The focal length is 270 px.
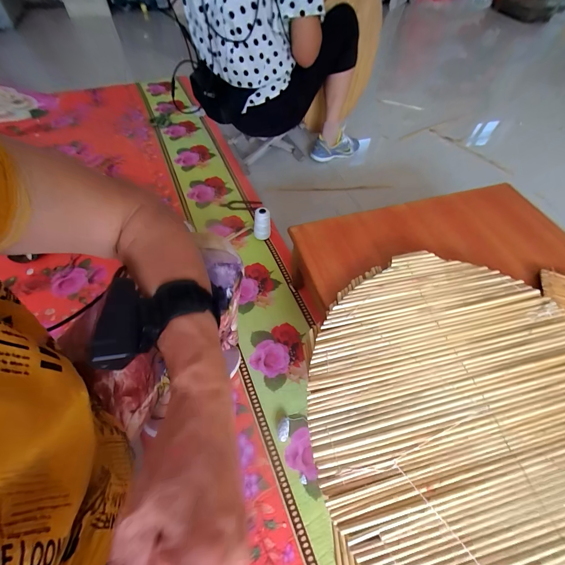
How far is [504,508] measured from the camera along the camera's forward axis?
0.372 meters

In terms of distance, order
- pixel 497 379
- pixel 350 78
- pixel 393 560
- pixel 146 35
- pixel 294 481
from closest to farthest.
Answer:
pixel 393 560 < pixel 497 379 < pixel 294 481 < pixel 350 78 < pixel 146 35

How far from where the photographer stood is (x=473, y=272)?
0.569 m

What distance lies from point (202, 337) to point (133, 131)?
117.7cm

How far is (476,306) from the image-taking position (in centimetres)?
53.2

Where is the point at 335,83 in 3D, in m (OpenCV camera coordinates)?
(0.191, -0.710, 0.983)

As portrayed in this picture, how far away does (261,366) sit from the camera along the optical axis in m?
0.700

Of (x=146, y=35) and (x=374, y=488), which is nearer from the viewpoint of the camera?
(x=374, y=488)

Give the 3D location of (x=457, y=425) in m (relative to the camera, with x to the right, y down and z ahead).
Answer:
(0.272, 0.222, 0.426)

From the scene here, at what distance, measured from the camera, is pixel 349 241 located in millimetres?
631

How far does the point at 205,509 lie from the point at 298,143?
119.2cm

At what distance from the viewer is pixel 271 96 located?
79.6 cm

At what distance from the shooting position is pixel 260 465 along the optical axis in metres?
0.586

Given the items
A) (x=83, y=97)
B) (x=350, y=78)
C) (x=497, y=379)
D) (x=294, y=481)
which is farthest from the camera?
(x=83, y=97)

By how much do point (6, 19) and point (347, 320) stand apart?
239.8 cm

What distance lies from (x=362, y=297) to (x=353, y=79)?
93.1 cm

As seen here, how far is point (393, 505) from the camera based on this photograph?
376mm

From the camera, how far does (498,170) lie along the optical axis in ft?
3.801

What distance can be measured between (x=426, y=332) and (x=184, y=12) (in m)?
0.958

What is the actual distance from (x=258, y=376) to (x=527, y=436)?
0.509 metres

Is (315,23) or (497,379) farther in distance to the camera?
(315,23)

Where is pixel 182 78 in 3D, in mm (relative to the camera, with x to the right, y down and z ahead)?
(-432, -879, 1182)

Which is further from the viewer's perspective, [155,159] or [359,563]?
[155,159]
